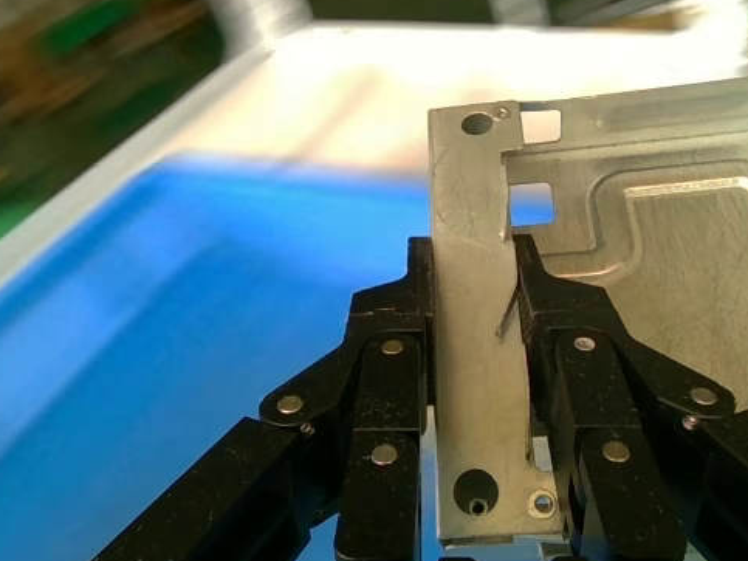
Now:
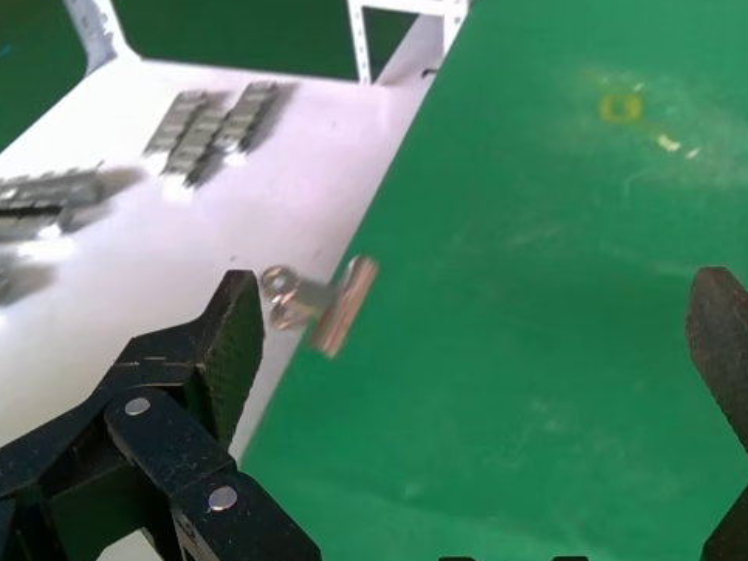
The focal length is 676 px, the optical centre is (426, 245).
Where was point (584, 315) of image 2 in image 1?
out of view
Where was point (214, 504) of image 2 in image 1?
on the gripper
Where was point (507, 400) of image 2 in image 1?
out of view
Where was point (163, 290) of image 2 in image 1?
out of view
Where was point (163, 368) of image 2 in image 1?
on the gripper
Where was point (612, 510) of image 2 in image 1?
out of view
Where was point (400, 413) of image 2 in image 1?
out of view
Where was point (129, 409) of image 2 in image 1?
on the gripper
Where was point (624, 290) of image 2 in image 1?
out of view
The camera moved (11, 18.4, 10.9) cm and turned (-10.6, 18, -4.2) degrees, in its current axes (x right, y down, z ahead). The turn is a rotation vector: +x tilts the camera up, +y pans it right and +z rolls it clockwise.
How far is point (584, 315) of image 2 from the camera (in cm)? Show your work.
In image 1: out of view, so can't triangulate
Estimated depth ≈ 40.0 cm
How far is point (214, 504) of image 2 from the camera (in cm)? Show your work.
In image 1: it moves with the camera, so can't triangulate
Estimated depth ≈ 8.7 cm
